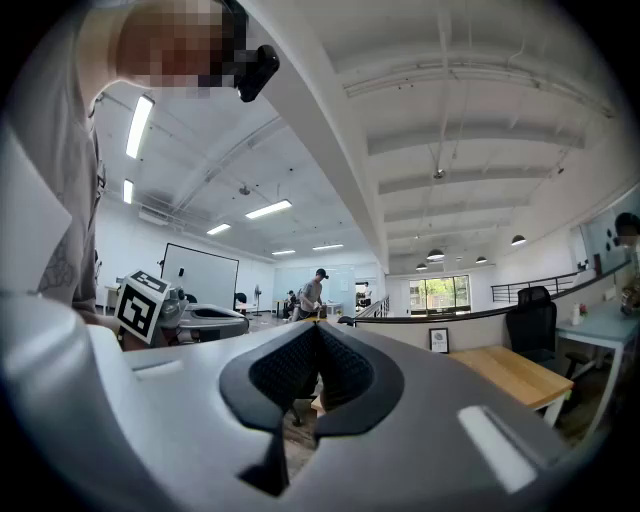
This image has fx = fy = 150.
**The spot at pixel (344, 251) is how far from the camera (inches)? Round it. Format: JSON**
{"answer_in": 257}

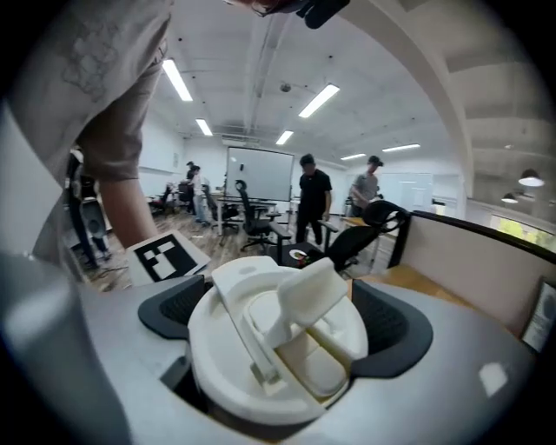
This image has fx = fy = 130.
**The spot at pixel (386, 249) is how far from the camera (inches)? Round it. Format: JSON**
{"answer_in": 99}

